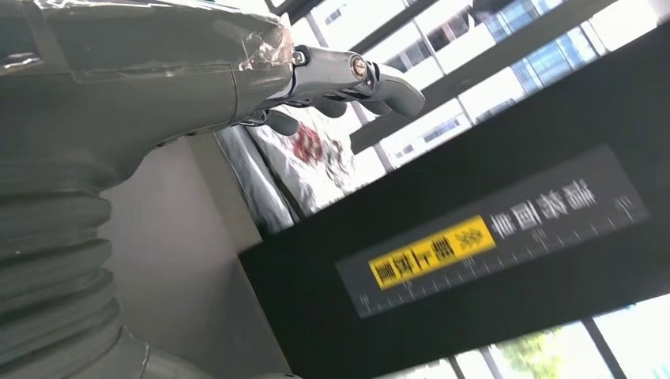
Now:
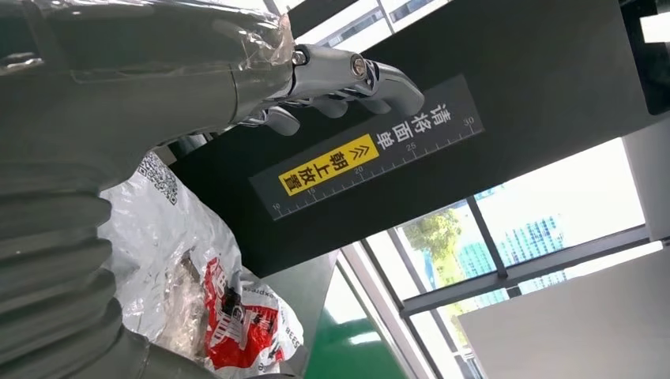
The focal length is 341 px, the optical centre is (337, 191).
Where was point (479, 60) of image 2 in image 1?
[632, 128]
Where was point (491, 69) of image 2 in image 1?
[653, 139]
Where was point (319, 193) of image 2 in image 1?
[417, 288]
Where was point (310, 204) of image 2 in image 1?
[405, 300]
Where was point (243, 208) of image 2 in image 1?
[325, 298]
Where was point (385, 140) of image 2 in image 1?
[504, 226]
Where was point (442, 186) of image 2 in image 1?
[587, 291]
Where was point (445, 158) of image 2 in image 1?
[590, 252]
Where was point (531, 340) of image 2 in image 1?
out of view
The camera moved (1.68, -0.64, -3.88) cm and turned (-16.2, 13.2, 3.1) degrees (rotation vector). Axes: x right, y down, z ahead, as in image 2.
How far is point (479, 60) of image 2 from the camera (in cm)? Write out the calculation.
Match in image 1: (632, 128)
Lens distortion: small
Without the rotation = (632, 128) rotated by (16.2, -13.2, -3.1) degrees = (530, 25)
Parallax in x = 530 - 479 = 51 px
Pixels from centre = 530 - 337 = 193 px
Depth = (focal length * move right - pixels from centre * move ahead) / parallax = (341 * 1.68 - 193 * (-3.88)) / 51 = (572.88 - (-748.84)) / 51 = 1321.72 / 51 = 25.9 cm
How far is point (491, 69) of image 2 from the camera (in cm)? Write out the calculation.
Match in image 1: (653, 139)
Lens distortion: small
Without the rotation = (653, 139) rotated by (16.2, -13.2, -3.1) degrees = (545, 36)
Parallax in x = 545 - 491 = 54 px
Pixels from centre = 545 - 337 = 208 px
Depth = (focal length * move right - pixels from centre * move ahead) / parallax = (341 * 1.68 - 208 * (-3.88)) / 54 = (572.88 - (-807.04)) / 54 = 1379.92 / 54 = 25.6 cm
